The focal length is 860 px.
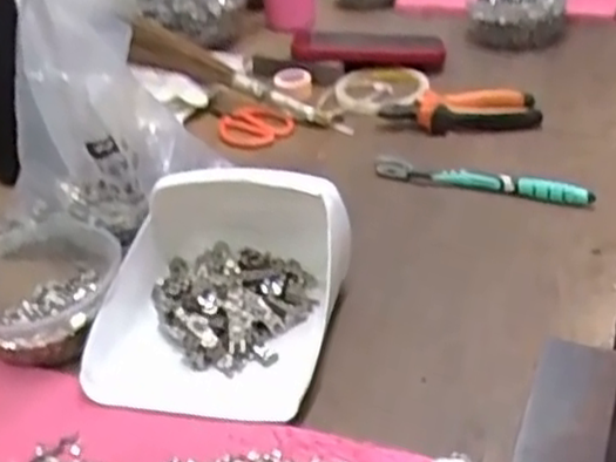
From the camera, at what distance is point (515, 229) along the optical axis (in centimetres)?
67.4

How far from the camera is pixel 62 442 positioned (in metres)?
0.51

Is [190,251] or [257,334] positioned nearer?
[257,334]

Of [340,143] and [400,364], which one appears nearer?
[400,364]

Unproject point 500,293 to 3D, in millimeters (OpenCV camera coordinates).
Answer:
(139, 45, 612)

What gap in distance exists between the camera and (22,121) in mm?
677

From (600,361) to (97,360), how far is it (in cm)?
31.7

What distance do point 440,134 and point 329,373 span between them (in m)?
0.34

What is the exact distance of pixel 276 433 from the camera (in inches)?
19.79

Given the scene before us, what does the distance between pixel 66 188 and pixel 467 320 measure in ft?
1.09

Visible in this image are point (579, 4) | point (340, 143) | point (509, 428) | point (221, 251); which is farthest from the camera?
point (579, 4)

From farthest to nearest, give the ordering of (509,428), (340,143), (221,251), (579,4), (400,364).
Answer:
1. (579,4)
2. (340,143)
3. (221,251)
4. (400,364)
5. (509,428)

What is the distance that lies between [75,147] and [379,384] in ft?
0.93

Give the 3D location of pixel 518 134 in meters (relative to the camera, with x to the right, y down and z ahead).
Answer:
(0.197, -0.091, 0.798)

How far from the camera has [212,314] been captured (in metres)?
0.58

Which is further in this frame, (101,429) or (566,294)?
(566,294)

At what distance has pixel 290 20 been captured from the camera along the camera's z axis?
106.8 centimetres

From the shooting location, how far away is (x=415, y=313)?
1.974 ft

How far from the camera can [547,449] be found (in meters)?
0.48

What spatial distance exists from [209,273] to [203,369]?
7.4 cm

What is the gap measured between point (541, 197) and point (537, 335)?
0.17 meters

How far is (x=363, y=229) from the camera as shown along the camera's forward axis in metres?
0.70

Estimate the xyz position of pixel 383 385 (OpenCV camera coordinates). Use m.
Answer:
(0.047, 0.098, 0.540)
